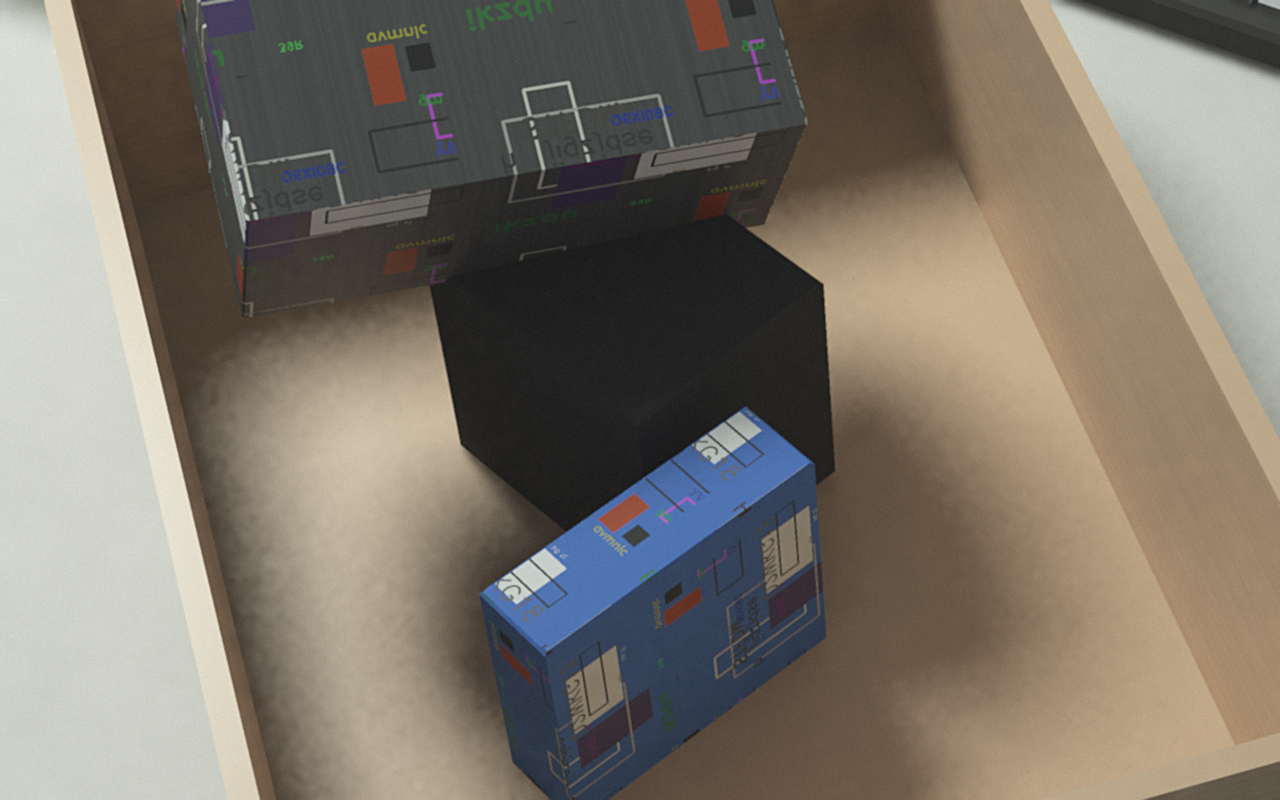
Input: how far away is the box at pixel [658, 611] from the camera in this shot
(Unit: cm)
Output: about 84.7 centimetres
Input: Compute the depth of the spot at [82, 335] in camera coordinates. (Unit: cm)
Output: about 101.4 centimetres
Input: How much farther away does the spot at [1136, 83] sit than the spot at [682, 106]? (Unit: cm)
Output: about 18.6 centimetres
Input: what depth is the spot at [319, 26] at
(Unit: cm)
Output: about 85.4 centimetres
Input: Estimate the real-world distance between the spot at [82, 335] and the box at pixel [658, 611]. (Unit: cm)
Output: about 25.1 centimetres
